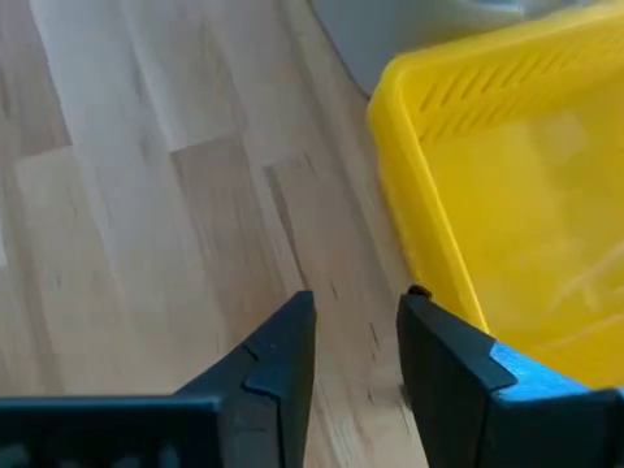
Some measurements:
Query: Can you tell how far the point at column 83, row 200 is from the camera? No need to be exact.
Result: Estimated at 0.22 meters.
Query: Give me the depth of the point at column 364, row 239. No need to be exact.
Result: Close to 0.23 meters.
Query: please estimate depth for the point at column 133, row 282
No need to be exact.
Result: That's 0.22 meters.
